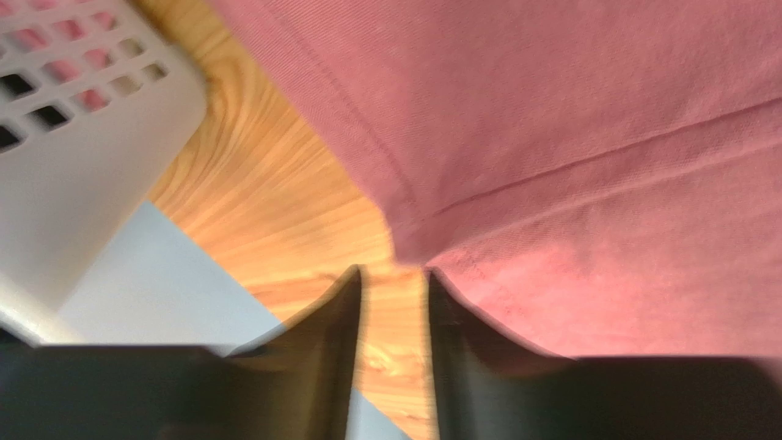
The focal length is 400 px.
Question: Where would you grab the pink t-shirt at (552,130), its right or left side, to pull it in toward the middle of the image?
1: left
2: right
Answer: 1

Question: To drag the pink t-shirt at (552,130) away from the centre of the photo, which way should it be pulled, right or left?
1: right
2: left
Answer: 1

